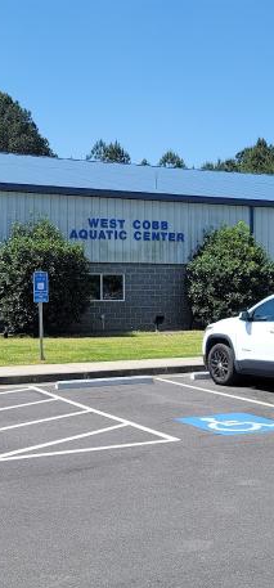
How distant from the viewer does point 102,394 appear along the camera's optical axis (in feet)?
42.2

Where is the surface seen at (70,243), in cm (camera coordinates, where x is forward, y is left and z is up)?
(2554, 216, 162)

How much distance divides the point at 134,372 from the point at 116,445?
6.74m

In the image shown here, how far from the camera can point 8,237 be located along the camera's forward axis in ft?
84.7

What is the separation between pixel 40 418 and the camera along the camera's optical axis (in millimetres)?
10334

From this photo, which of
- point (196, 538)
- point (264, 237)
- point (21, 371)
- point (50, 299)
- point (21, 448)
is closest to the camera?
point (196, 538)

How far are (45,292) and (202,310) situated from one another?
12.0m

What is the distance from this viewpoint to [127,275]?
27929 millimetres

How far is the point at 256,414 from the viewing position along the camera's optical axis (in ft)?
34.7

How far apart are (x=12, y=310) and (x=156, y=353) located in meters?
7.19

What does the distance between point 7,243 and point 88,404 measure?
14060 mm

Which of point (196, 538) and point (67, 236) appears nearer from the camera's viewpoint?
point (196, 538)

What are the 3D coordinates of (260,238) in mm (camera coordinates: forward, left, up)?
(30357, -4736, 2123)

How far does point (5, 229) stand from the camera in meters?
25.8

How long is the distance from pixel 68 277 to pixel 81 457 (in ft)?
54.3

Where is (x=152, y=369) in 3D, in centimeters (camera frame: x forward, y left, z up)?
(1557, -30, -149)

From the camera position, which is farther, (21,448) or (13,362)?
(13,362)

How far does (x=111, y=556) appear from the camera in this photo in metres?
5.05

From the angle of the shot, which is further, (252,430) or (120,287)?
(120,287)

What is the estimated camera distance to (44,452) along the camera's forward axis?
27.2 feet

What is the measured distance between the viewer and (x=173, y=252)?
28.6m

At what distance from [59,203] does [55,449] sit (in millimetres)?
19102

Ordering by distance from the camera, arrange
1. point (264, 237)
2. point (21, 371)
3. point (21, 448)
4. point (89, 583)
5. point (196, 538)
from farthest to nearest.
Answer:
point (264, 237), point (21, 371), point (21, 448), point (196, 538), point (89, 583)
